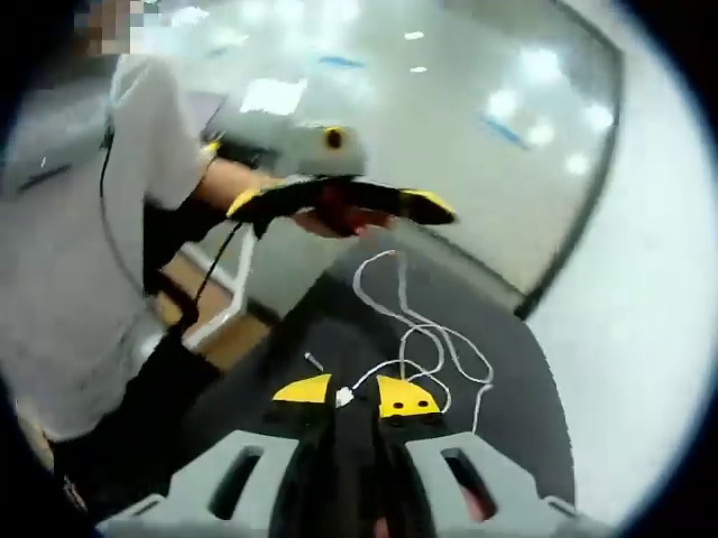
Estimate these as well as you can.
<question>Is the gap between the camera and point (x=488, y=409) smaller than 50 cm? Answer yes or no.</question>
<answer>yes</answer>
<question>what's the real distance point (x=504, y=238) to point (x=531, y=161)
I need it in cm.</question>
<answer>29.9</answer>
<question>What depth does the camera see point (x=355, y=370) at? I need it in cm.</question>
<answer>25.9</answer>
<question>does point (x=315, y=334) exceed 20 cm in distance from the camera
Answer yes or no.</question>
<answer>yes</answer>
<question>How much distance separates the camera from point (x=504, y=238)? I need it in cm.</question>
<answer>71.3</answer>
